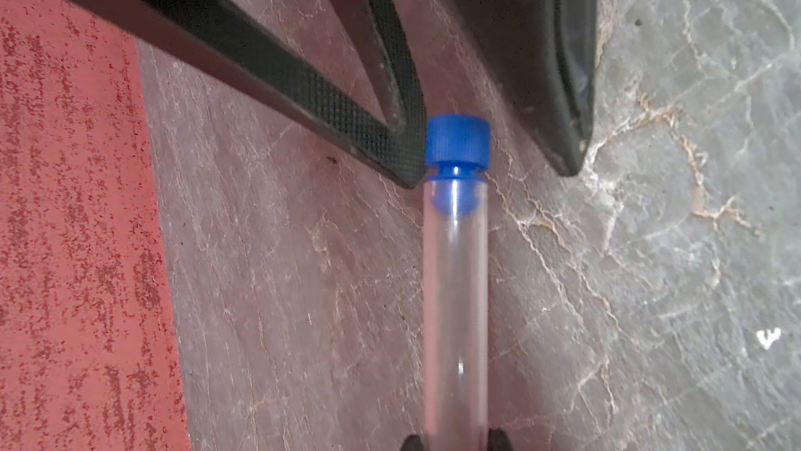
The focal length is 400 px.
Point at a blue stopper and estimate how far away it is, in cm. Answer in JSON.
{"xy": [458, 130], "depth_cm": 9.2}
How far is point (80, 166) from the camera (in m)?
0.374
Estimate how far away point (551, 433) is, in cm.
14.6
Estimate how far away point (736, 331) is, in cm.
11.2
